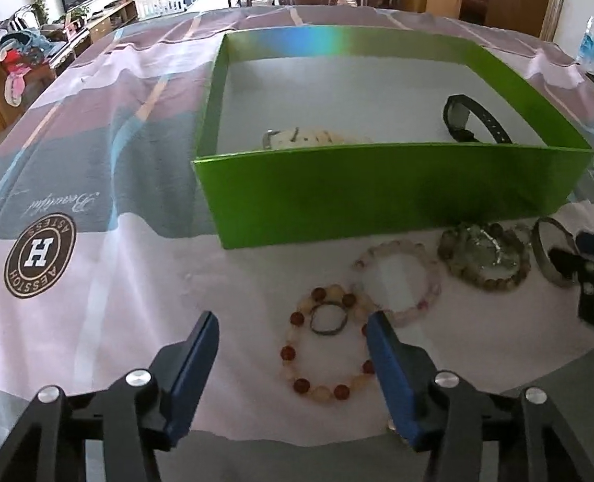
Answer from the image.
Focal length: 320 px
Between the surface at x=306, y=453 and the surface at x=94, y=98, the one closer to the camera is the surface at x=306, y=453.
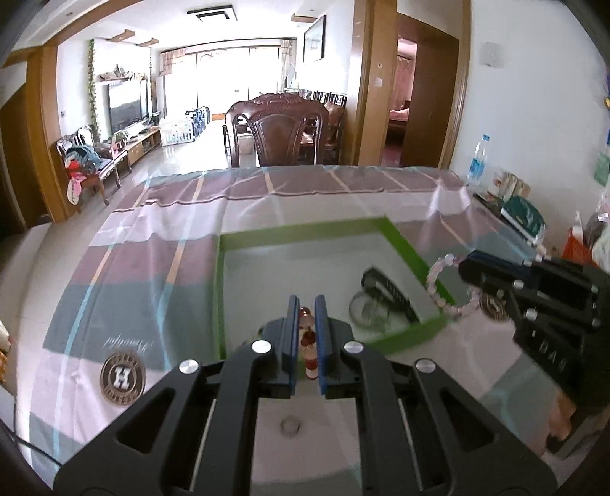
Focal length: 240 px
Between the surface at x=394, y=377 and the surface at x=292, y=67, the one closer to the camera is the surface at x=394, y=377.
